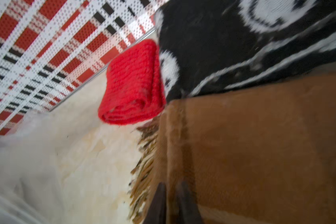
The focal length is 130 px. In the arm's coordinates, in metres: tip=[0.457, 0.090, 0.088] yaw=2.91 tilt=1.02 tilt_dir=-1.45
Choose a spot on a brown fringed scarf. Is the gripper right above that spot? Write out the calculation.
Brown fringed scarf: at (267, 134)
Going straight down, the gripper lands at: (172, 193)
Offset right in the image ≈ 0.069 m
Offset up in the image ≈ 0.038 m
Image right, in the arm's axes = (cos(yaw), sin(yaw)) = (cos(2.91), sin(2.91)) = (-0.973, 0.230)
Image up, in the arm's axes = (-sin(yaw), cos(yaw)) = (-0.230, -0.973)
Move = offset right × image right + offset up × image up = 0.069 × (-0.973, 0.230) + 0.038 × (-0.230, -0.973) = (-0.076, -0.021) m
Target = tip + move = (0.457, 0.090) + (-0.076, -0.021) = (0.381, 0.069) m
Length of the move = √((-0.076)² + (-0.021)²) = 0.079 m
Lined up (within 0.02 m)? 0.079 ≥ 0.02, so no
